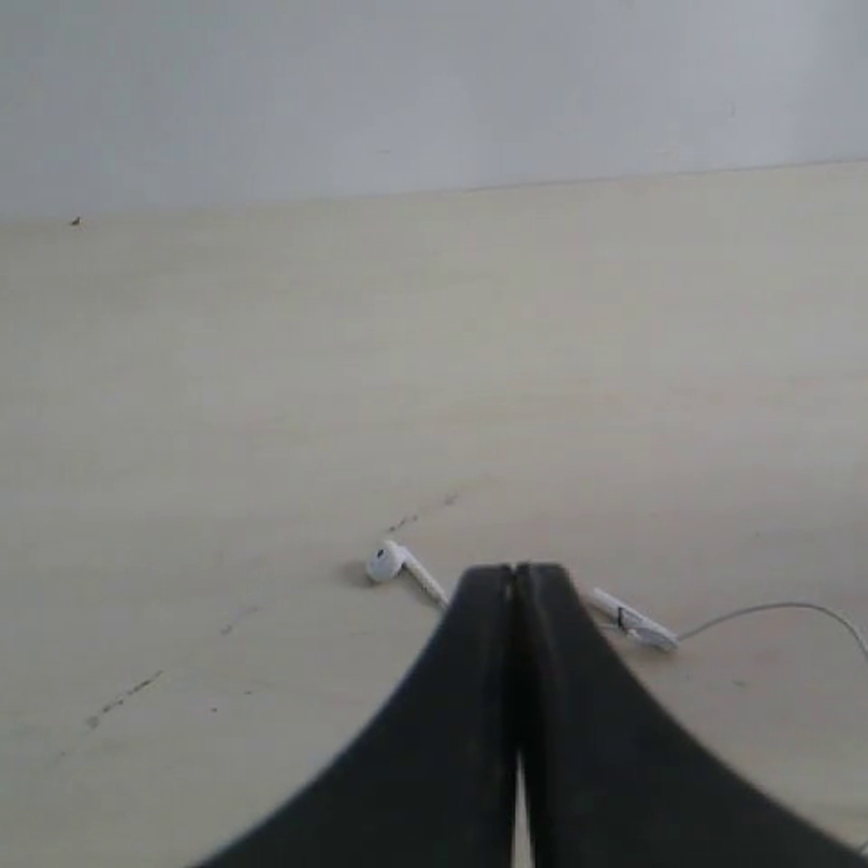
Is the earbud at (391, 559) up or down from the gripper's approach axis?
It's down.
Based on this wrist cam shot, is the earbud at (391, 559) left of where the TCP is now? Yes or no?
yes
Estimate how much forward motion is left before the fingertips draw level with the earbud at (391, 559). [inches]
It's 8.4 in.
